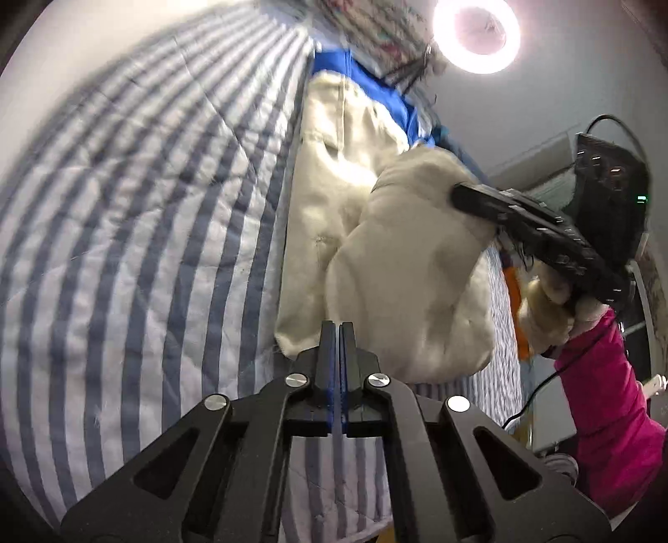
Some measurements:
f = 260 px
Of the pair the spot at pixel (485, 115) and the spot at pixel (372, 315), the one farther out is the spot at pixel (485, 115).
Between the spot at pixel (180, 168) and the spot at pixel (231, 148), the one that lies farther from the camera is the spot at pixel (231, 148).
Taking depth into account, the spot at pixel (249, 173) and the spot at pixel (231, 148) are 0.024 meters apart.
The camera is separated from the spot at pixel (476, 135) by 1.681 meters.
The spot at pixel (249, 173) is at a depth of 0.168 meters.
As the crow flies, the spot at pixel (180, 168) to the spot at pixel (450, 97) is 1.941 meters.
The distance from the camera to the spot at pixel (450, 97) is 1.426 meters.
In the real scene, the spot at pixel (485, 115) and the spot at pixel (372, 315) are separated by 2.127 meters, point to point.
